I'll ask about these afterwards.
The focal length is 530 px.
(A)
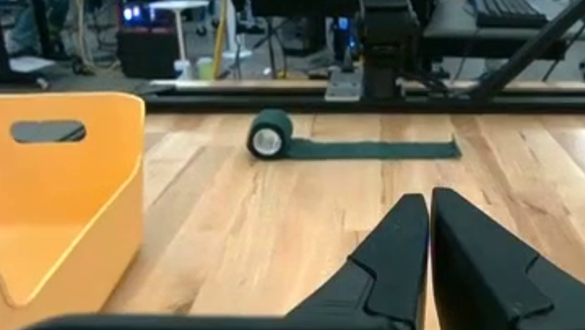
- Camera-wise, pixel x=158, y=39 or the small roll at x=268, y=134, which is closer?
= small roll at x=268, y=134
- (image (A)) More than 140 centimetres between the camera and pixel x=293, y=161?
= no
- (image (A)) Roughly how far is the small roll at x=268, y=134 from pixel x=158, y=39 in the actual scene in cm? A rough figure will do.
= 361
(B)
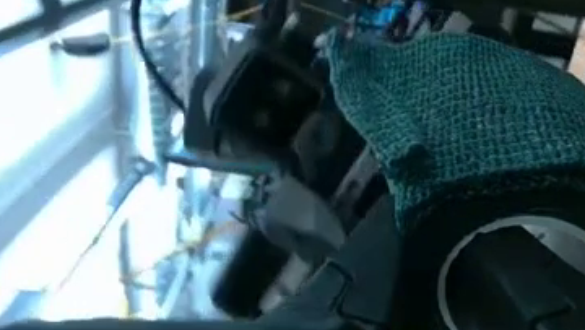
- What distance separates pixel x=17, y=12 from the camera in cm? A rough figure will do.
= 211
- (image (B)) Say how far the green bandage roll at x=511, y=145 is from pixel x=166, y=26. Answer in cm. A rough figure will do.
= 460
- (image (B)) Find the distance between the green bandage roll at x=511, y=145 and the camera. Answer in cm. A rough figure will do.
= 8
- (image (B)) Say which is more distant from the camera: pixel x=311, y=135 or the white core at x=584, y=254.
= pixel x=311, y=135
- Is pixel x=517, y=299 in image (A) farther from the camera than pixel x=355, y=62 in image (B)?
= no
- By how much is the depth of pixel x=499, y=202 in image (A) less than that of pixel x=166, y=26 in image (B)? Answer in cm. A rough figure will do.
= 392
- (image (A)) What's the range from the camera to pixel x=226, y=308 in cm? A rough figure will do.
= 39
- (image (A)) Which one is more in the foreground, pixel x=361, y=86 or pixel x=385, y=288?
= pixel x=385, y=288
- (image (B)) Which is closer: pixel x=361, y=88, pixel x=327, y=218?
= pixel x=361, y=88
